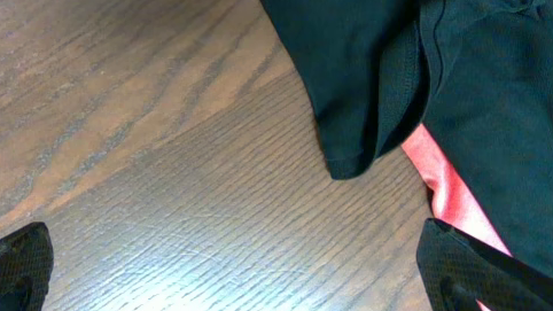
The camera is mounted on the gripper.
the black garment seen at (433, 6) L-R distance from jaws (cm): 12.7 to the right
forward reach from the gripper tips to the black garment (cm): 17.2
gripper-frame up/down to the black garment (cm): 3.7 up
